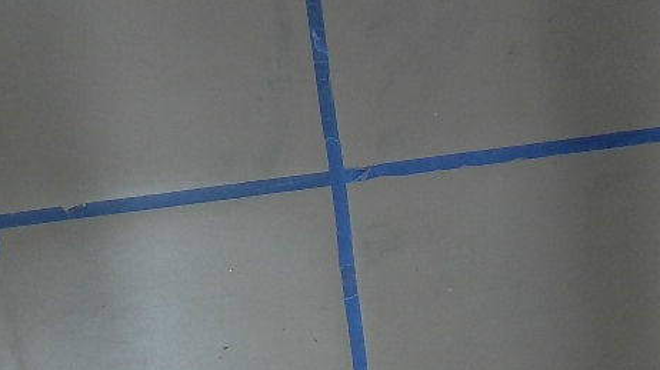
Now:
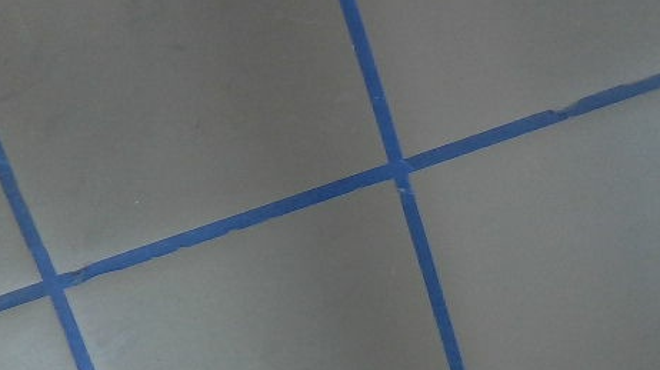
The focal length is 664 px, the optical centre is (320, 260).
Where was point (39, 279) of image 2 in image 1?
[326, 168]
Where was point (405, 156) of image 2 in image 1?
out of view
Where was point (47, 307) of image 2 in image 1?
[327, 197]
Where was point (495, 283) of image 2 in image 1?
out of view
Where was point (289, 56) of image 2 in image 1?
[613, 2]
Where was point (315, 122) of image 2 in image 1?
[621, 70]
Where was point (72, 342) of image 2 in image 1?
[340, 235]
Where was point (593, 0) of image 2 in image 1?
out of view
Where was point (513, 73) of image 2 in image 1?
out of view
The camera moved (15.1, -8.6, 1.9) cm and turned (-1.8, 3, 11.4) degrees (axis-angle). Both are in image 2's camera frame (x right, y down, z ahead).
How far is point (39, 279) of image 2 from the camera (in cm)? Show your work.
Match in image 1: (326, 168)
Lens distortion: small
With the camera's turn undone = (326, 168) rotated by (1.8, -3, -11.4) degrees = (271, 151)
Shift in x = 271 - 39 = 232 px
Pixels from centre = 271 - 320 = -49 px
Depth = (focal length * move right - pixels from centre * move ahead) / shift = (664 * 15.1 - (-49) * 1.9) / 232 = (10026.4 - (-93.1)) / 232 = 10119.5 / 232 = 43.6 cm
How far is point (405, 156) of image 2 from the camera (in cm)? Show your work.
Match in image 1: out of view, so can't triangulate
Depth ≈ 43.4 cm
